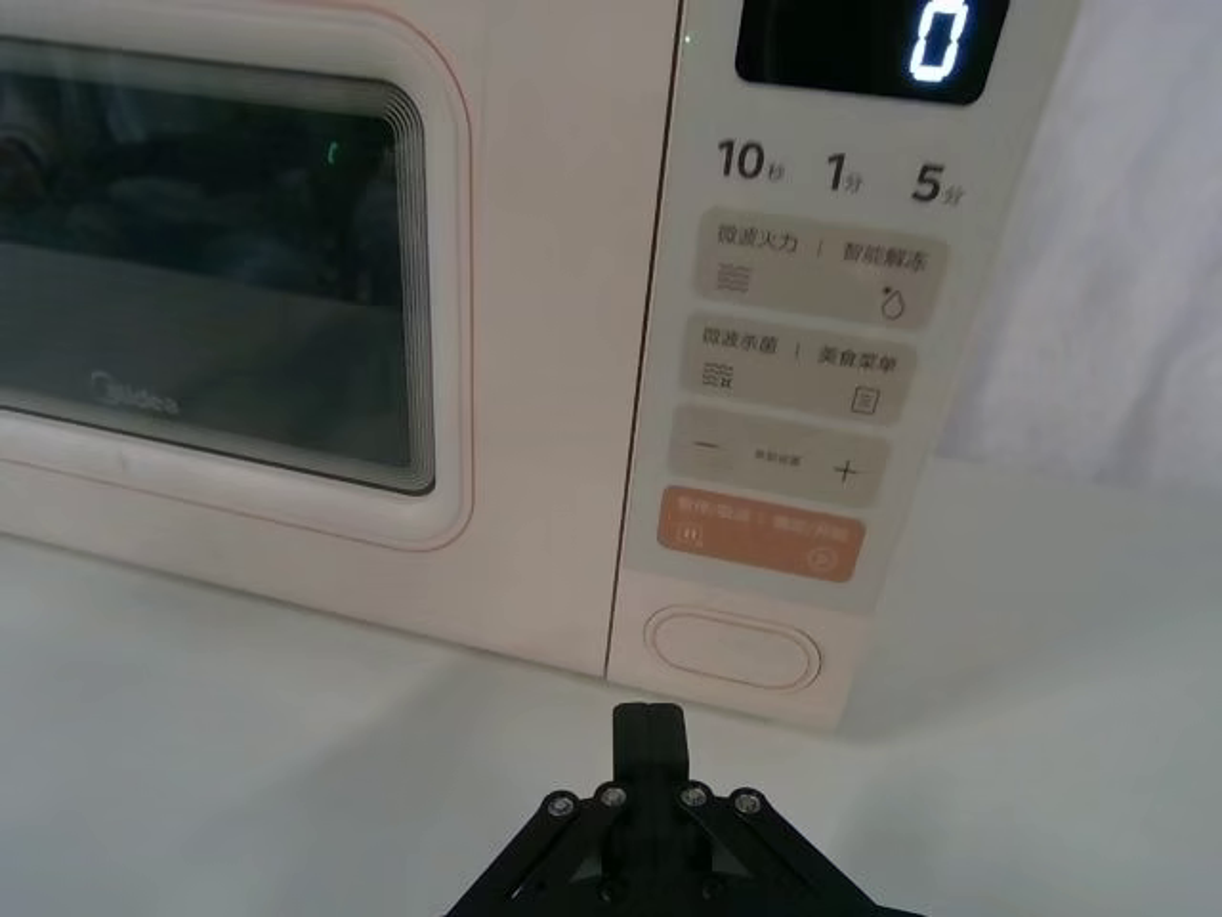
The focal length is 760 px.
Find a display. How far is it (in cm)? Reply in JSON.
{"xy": [902, 48], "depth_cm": 15.5}
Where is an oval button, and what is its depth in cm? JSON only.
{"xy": [715, 644], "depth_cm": 24.5}
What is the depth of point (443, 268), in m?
0.206
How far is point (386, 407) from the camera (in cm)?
23.7
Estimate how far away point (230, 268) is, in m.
0.225
